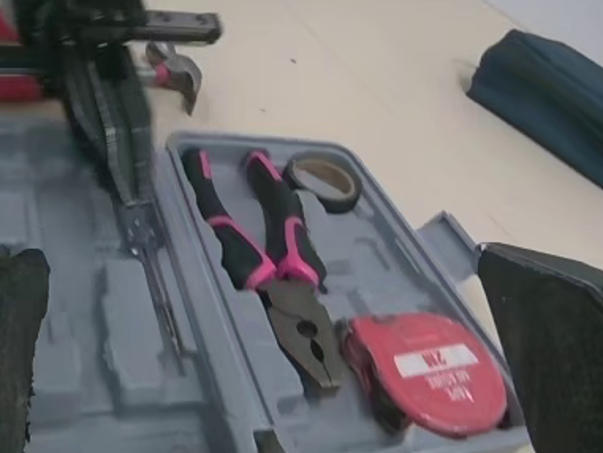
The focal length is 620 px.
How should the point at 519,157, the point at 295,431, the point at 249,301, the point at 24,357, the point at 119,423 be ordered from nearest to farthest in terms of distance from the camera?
1. the point at 24,357
2. the point at 119,423
3. the point at 295,431
4. the point at 249,301
5. the point at 519,157

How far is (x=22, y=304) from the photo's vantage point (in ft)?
0.283

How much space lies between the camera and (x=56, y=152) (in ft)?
0.969

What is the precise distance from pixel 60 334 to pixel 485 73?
487 millimetres

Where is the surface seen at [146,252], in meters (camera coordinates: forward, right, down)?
(0.265, -0.067, 0.011)

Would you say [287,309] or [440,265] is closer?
[287,309]

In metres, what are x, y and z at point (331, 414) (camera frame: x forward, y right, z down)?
(0.245, 0.011, 0.072)

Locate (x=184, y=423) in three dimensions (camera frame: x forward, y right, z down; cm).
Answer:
(21.4, -4.0, 6.8)

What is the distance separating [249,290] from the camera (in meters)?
0.270

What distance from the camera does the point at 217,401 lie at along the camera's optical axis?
21.9 centimetres

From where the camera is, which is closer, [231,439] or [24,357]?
[24,357]

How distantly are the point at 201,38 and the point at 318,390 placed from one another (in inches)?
6.44

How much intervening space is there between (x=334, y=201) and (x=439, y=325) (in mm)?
98

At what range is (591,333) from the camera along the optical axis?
76mm

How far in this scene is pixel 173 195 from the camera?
0.293m

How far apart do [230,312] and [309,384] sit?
0.042m

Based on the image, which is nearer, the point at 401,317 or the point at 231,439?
the point at 231,439

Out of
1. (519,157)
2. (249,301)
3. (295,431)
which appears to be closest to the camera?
(295,431)

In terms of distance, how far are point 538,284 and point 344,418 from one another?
17.4 centimetres

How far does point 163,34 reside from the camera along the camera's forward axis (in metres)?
0.267

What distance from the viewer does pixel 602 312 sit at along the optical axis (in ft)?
0.243

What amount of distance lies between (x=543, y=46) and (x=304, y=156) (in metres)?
0.335

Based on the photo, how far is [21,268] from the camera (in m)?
0.087
